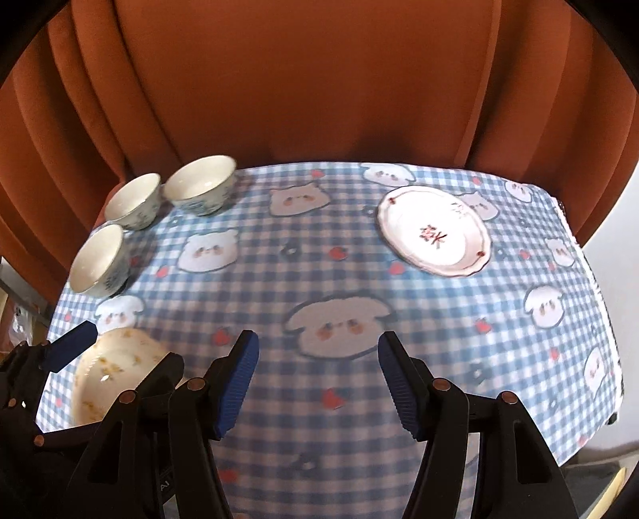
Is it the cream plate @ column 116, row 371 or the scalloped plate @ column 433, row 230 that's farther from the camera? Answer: The scalloped plate
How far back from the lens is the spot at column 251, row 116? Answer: About 35.8 centimeters
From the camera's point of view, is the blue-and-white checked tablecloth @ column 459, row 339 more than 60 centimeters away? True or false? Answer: False
